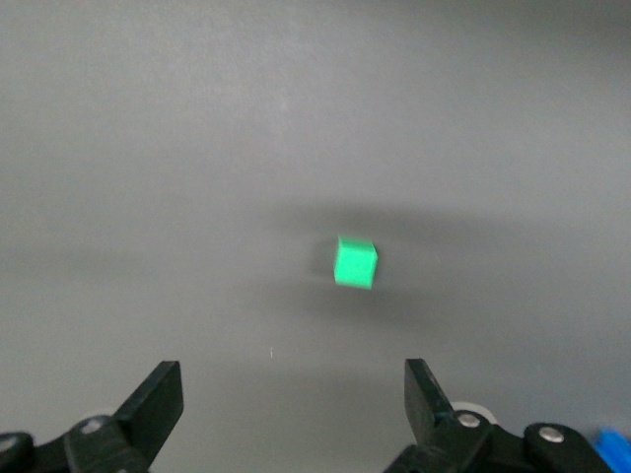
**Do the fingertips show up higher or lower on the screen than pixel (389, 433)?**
higher

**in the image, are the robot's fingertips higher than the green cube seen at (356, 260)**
no

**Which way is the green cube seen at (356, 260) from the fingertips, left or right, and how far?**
4.6 centimetres right

